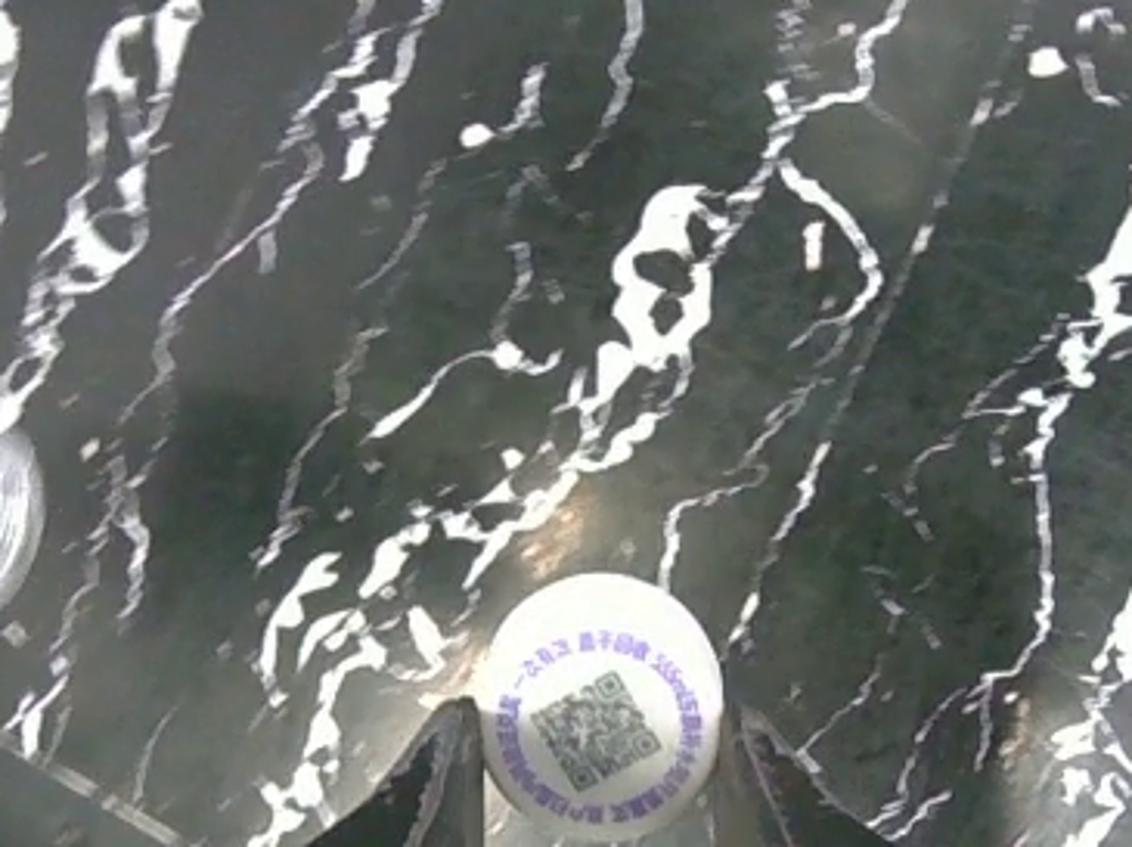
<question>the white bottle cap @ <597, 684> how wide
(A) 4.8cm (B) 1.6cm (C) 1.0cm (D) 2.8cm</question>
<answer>D</answer>
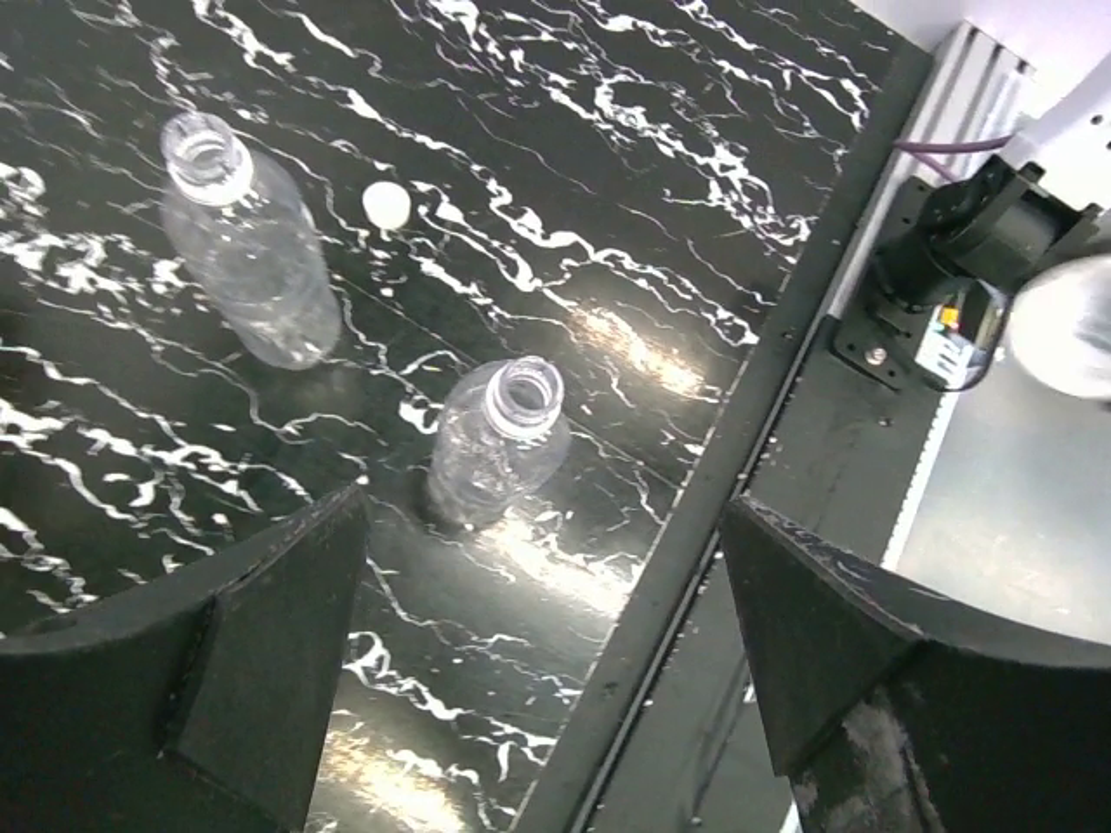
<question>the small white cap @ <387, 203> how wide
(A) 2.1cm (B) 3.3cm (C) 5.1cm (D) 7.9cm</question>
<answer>B</answer>
